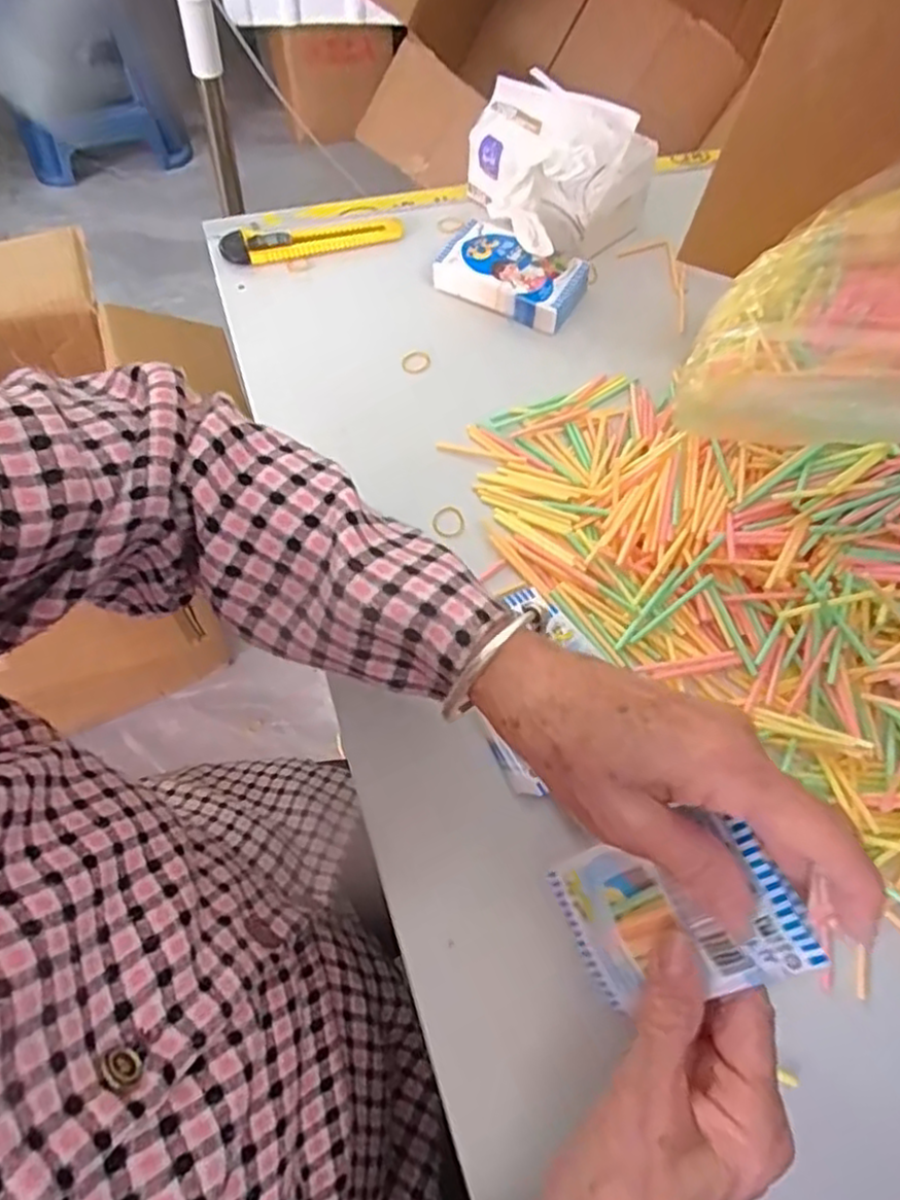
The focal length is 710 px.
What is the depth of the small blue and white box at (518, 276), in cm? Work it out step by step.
Edge pixels: (442, 249), (578, 302)
Actual size ≈ 11.5 cm
Size in the image = √((578 − 442)² + (302 − 249)²) = 146 px
Depth = focal length × actual size / size in the image = 710 × 11.5 / 146 = 55.9 cm
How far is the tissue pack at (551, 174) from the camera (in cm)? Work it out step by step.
Edge pixels: (469, 132), (642, 206)
Actual size ≈ 14.9 cm
Size in the image = √((642 − 469)² + (206 − 132)²) = 188 px
Depth = focal length × actual size / size in the image = 710 × 14.9 / 188 = 56.3 cm
